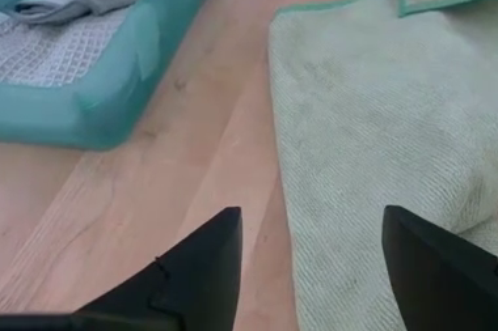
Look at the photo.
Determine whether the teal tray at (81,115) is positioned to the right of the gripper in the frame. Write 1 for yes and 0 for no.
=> 0
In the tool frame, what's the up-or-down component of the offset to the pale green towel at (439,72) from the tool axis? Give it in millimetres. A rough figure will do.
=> up by 13
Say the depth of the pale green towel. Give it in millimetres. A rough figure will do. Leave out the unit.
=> 262
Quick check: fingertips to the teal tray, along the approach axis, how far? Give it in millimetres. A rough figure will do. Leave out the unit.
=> 162
